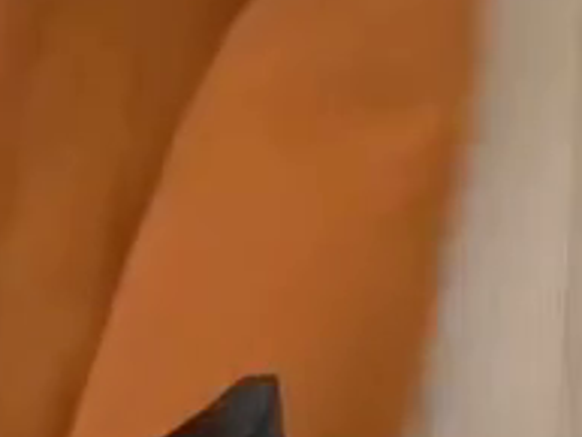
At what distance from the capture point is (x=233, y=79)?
0.587ft

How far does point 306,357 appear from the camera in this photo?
0.161 meters

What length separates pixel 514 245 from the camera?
17.2 cm

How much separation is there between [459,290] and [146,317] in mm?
54

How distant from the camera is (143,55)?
182mm

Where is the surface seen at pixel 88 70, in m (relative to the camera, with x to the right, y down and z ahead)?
(-0.035, -0.026, 0.178)

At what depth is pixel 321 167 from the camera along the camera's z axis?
172 mm

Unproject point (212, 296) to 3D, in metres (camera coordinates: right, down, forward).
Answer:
(-0.013, 0.013, 0.165)

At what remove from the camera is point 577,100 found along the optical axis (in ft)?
0.596

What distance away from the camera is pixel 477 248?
0.173 meters

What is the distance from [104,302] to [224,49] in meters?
0.051

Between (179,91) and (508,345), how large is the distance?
7.5cm

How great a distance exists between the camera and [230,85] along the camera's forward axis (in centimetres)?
17.9

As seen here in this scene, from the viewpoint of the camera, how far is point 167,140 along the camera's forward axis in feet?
0.591

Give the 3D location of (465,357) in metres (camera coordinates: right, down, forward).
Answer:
(0.030, 0.024, 0.166)

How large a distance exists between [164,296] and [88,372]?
0.059 ft
